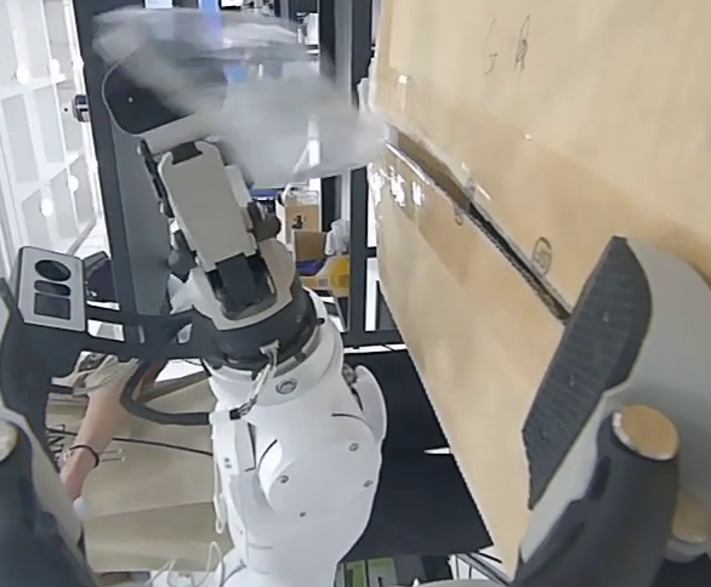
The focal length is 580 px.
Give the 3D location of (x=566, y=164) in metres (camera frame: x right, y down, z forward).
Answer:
(0.047, -0.027, 0.133)

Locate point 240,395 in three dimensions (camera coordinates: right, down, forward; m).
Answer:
(-0.063, 0.060, 0.321)

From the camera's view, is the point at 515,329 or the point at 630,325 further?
the point at 515,329

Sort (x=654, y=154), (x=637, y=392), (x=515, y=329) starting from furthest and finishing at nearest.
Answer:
(x=515, y=329)
(x=654, y=154)
(x=637, y=392)

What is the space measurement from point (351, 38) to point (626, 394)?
0.733 metres

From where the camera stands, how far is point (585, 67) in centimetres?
12.2

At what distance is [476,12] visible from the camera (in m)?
0.178

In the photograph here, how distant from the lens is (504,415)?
0.184 m

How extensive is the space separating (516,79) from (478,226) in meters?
0.048

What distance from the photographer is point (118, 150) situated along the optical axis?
676 mm

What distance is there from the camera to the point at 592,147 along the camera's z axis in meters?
0.122

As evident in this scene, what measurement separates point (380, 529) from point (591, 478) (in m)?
0.944

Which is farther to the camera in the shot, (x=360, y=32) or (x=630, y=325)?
(x=360, y=32)

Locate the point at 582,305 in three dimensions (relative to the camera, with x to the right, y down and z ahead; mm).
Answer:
(36, 3, 96)

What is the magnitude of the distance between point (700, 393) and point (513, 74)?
0.104 meters

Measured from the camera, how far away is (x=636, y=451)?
7.4 cm

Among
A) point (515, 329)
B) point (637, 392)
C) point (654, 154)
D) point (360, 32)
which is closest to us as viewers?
point (637, 392)

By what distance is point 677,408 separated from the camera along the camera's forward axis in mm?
79

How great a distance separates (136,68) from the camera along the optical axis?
0.262m

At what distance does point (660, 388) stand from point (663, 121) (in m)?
0.049

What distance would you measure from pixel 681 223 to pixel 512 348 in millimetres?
80

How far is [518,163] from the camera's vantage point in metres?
0.157

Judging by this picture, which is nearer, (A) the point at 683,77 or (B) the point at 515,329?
(A) the point at 683,77
